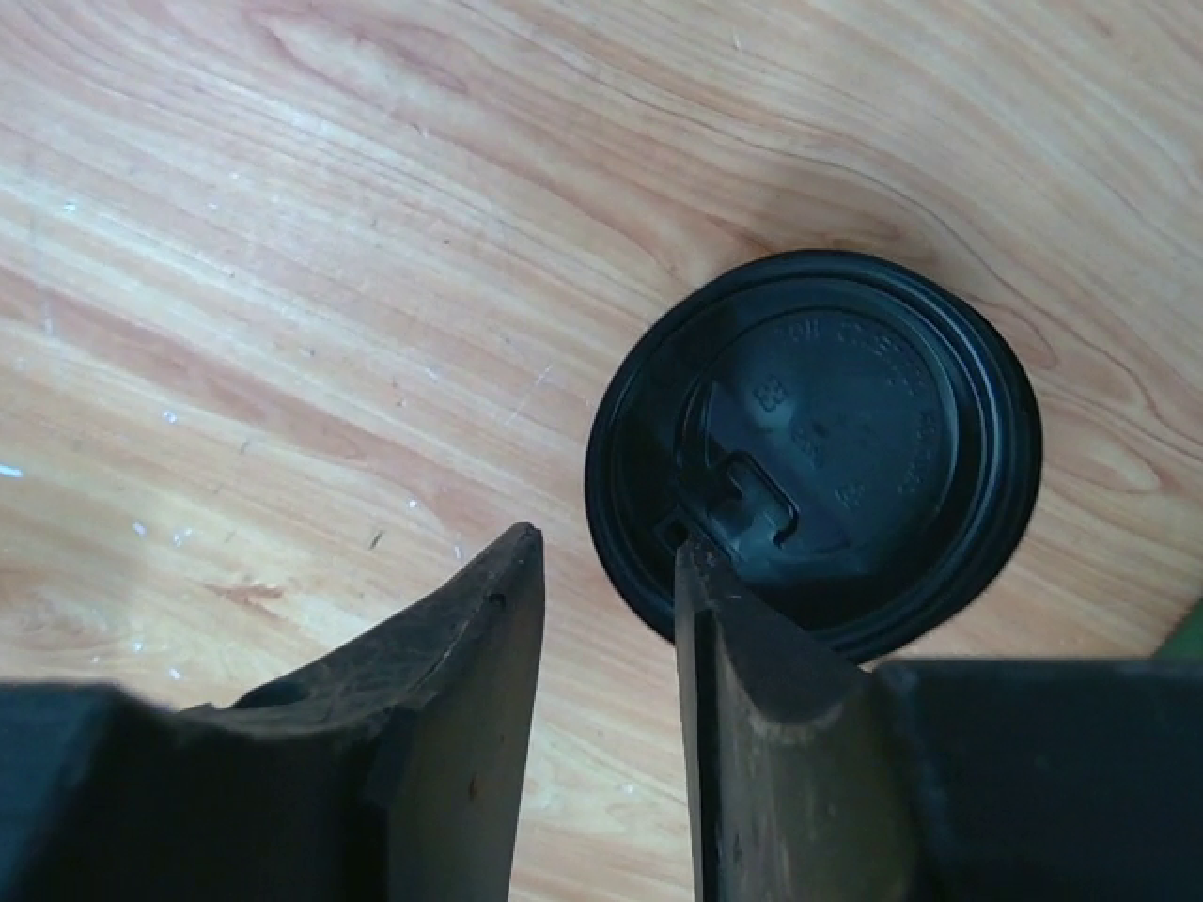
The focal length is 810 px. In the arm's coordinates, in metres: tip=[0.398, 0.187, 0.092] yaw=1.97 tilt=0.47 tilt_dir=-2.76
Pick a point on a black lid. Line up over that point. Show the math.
Black lid: pixel (814, 431)
Spot straight below the gripper: (612, 468)
Error right in the picture ≈ 0.043 m
Error up in the picture ≈ 0.008 m
Picture right, in the arm's axes = (cos(yaw), sin(yaw)) = (cos(1.97), sin(1.97)) = (-0.389, 0.921)
Picture up, in the arm's axes = (-sin(yaw), cos(yaw)) = (-0.921, -0.389)
Move = error right × picture right + error up × picture up = 0.043 × (-0.389, 0.921) + 0.008 × (-0.921, -0.389) = (-0.024, 0.036) m
New position = tip + move = (0.398, 0.187) + (-0.024, 0.036) = (0.374, 0.223) m
Length of the move = √((-0.024)² + 0.036²) = 0.043 m
Lined up already (within 0.02 m)? 0.043 ≥ 0.02, so no
